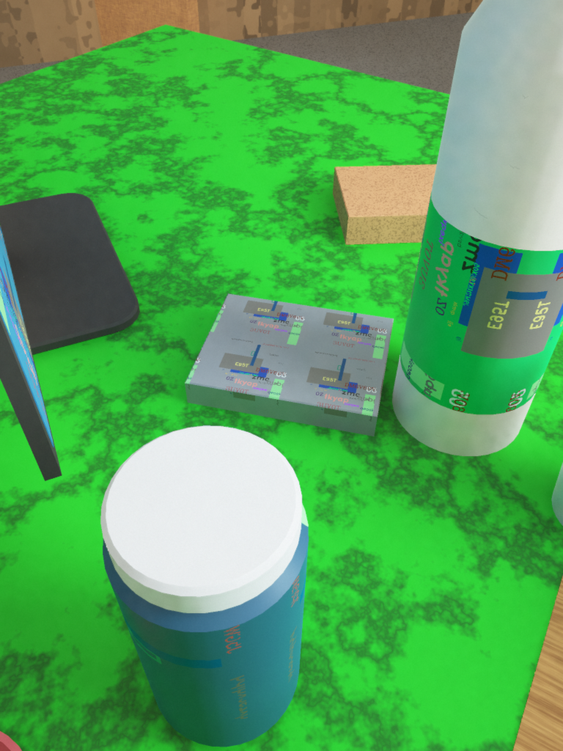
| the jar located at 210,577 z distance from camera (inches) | 7 |
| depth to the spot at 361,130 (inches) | 30 |
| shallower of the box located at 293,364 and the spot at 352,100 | box located at 293,364 |
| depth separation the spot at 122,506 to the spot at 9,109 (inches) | 23 |
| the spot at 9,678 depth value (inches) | 12 |
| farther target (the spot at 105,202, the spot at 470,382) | spot at 105,202 |
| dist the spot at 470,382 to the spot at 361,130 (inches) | 19 |
